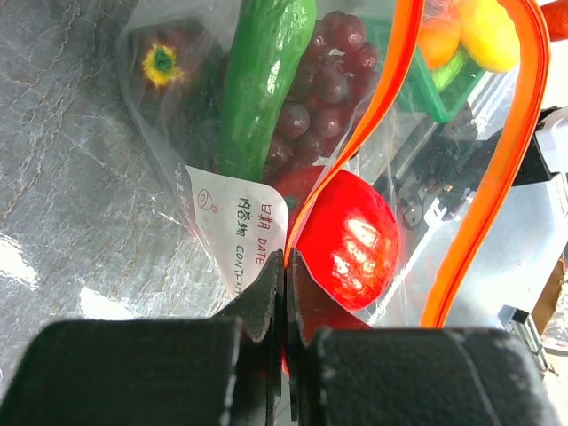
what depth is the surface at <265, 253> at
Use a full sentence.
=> From where the picture was taken, the surface at <265, 253> is about 14.1 centimeters away.
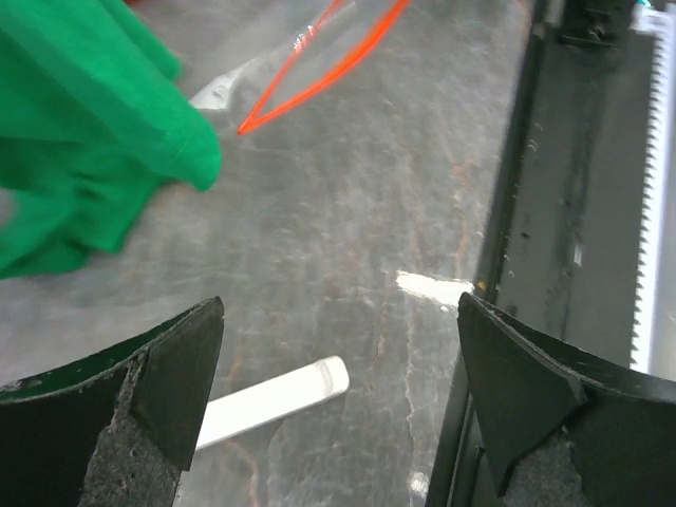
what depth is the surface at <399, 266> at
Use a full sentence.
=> From where the picture was taken, the surface at <399, 266> is about 37.3 centimeters away.
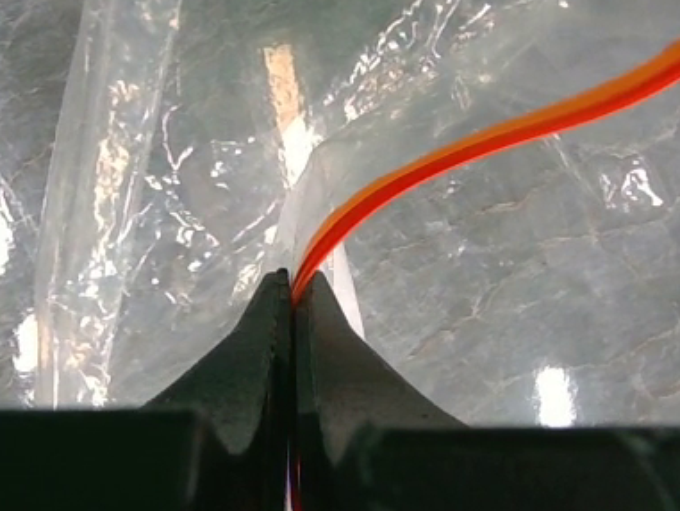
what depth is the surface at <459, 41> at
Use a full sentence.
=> From where the picture was taken, the surface at <459, 41> is about 29.2 centimeters away.
